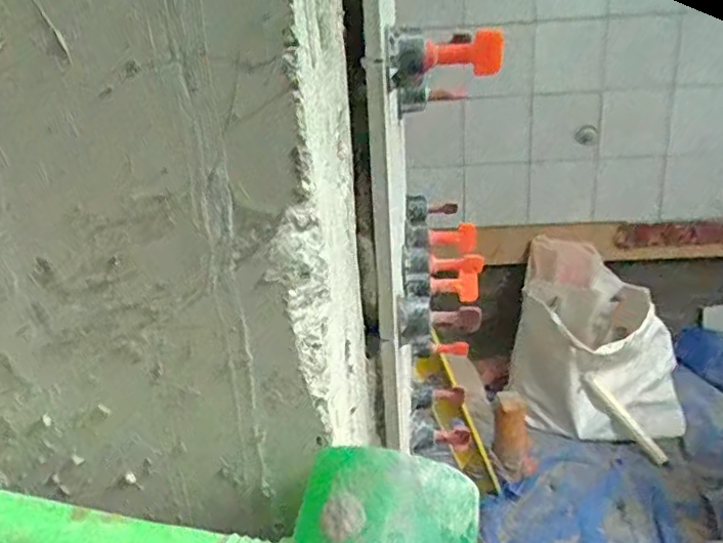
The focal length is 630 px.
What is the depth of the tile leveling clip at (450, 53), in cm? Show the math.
Opposite edges: (392, 58), (504, 51)
True size ~ 5.7 cm
Apparent size = sqrt((504 - 392)**2 + (58 - 51)**2) = 112 px
Distance from the camera = focal length * true size / apparent size = 630 * 5.7 / 112 = 32.1 cm
